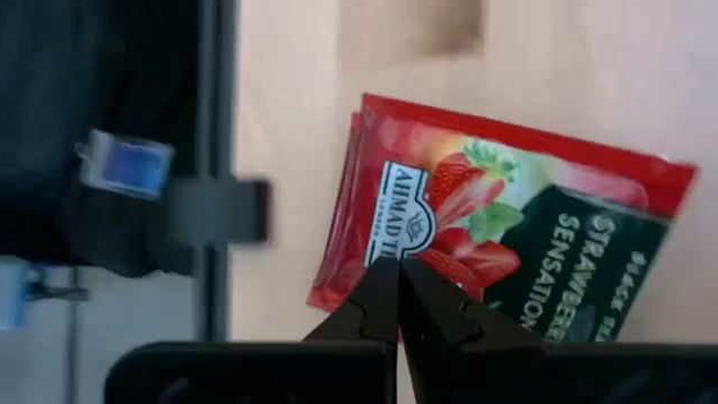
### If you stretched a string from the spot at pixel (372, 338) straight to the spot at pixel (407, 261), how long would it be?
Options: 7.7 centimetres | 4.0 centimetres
4.0 centimetres

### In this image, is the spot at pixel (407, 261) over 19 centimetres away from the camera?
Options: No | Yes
No

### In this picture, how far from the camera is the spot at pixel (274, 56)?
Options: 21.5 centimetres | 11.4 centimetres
11.4 centimetres

